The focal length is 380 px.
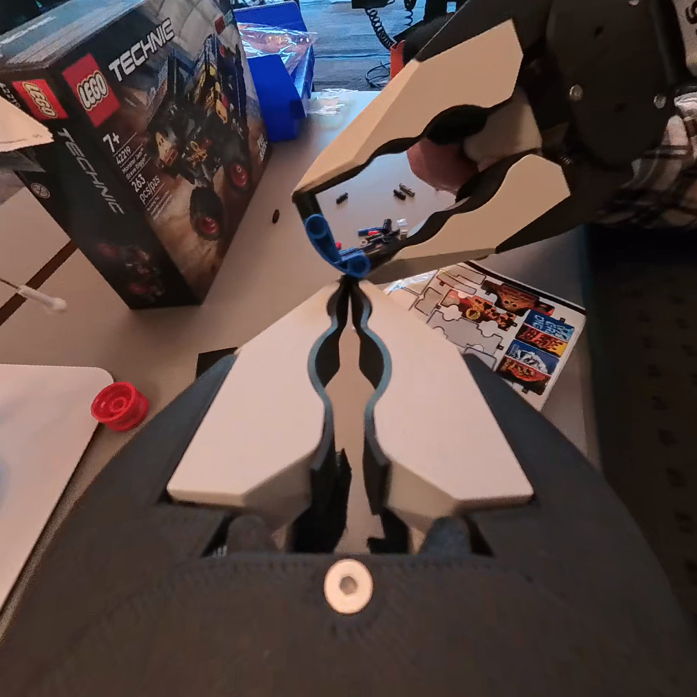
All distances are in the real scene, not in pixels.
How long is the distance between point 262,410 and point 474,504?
4.4cm

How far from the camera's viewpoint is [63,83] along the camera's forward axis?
0.644 ft

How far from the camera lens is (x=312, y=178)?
13.5 cm

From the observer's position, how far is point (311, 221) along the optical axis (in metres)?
0.129

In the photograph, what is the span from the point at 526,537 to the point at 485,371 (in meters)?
0.038

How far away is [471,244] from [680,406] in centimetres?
17.7

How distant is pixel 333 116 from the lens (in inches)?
20.30

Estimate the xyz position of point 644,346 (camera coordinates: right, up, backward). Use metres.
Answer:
(0.192, 0.002, -0.246)

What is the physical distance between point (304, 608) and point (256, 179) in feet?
1.513

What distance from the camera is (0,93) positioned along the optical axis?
19.9cm

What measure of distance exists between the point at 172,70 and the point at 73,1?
81mm

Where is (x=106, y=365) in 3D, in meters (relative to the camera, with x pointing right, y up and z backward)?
(-0.199, -0.012, -0.318)

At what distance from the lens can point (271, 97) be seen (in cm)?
43.8

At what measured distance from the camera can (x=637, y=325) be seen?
0.256 metres

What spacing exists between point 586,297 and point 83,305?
43.9cm

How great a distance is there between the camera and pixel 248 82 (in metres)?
0.400

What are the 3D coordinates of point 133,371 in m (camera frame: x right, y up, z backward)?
(-0.172, -0.017, -0.311)

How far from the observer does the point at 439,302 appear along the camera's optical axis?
1.006 feet
